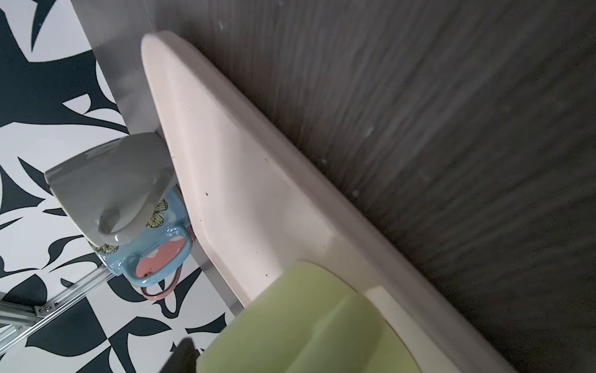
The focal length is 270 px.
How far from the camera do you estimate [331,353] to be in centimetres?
8.5

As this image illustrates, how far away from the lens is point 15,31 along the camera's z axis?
0.264m

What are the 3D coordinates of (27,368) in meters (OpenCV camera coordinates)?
(-0.653, 0.411, 0.540)

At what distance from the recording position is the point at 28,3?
0.259 metres

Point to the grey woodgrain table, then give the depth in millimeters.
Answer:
(470, 125), 55 millimeters

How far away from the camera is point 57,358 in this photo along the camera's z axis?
0.565 metres

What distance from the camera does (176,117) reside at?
0.166 m

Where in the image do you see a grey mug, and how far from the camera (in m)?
(101, 184), 0.212 m

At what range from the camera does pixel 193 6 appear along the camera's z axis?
10.0 centimetres

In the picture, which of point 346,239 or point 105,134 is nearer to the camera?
point 346,239

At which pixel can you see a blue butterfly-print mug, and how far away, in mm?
(155, 262), 293 mm

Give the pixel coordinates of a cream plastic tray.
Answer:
[261, 192]

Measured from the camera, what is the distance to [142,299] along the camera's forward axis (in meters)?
0.673

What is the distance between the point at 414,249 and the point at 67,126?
49.0 centimetres

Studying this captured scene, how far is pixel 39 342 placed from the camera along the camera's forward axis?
57.0 centimetres

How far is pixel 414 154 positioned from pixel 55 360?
893mm

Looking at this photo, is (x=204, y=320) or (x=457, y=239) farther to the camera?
(x=204, y=320)

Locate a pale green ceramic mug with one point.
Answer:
(286, 357)

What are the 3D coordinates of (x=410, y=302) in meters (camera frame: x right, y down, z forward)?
(0.028, 0.028, 0.074)

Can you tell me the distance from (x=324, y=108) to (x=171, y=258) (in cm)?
28.7

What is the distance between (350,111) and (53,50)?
1.352ft

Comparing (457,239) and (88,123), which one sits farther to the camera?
(88,123)
